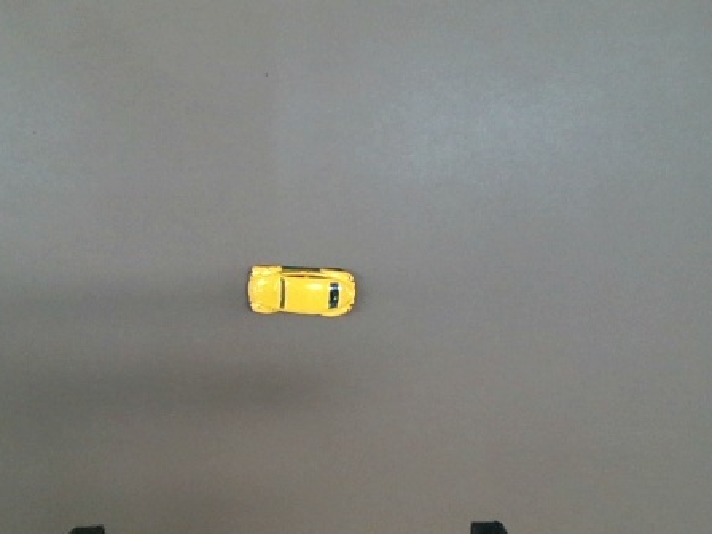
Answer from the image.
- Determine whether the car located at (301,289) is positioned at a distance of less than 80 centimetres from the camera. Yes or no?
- yes
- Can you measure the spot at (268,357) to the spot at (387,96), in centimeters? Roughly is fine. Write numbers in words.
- twenty-nine centimetres
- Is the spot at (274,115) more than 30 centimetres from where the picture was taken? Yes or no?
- yes
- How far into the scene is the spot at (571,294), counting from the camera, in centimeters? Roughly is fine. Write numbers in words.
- sixty-two centimetres
